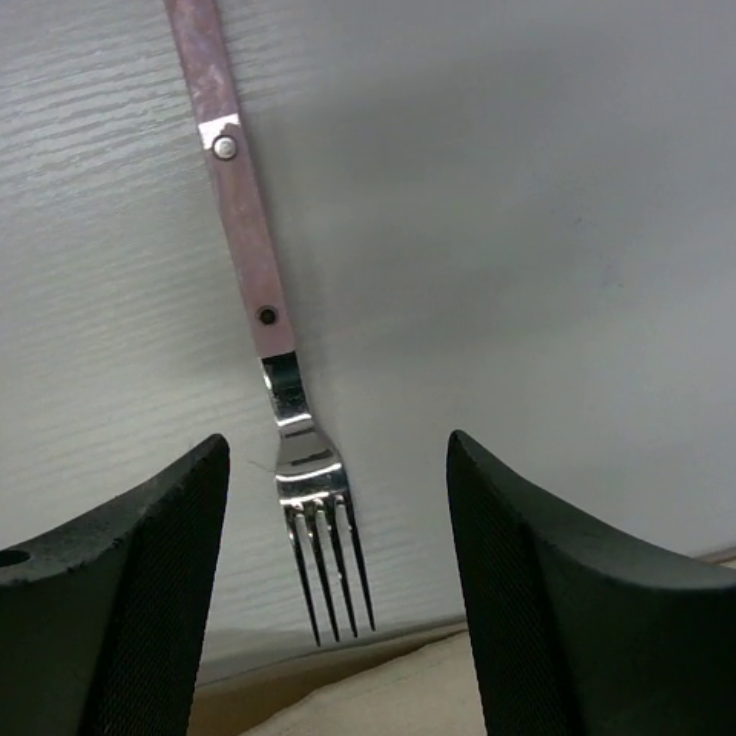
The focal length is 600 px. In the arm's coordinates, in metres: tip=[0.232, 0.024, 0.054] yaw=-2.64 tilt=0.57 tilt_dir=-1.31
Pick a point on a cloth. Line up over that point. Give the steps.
Cloth: pixel (423, 693)
Where the gripper would land: (312, 385)
Offset right in the picture ≈ 0.042 m
Offset up in the picture ≈ -0.137 m
Picture right, in the arm's axes = (cos(yaw), sin(yaw)) = (cos(-2.64), sin(-2.64)) = (-0.877, -0.481)
Picture up, in the arm's axes = (-sin(yaw), cos(yaw)) = (0.481, -0.877)
Move = offset right × picture right + offset up × picture up = 0.042 × (-0.877, -0.481) + (-0.137) × (0.481, -0.877) = (-0.103, 0.100) m
Goal = tip + move = (0.232, 0.024) + (-0.103, 0.100) = (0.129, 0.124) m
Length of the move = √((-0.103)² + 0.100²) = 0.144 m
Lined up already (within 0.02 m)? 0.144 ≥ 0.02, so no
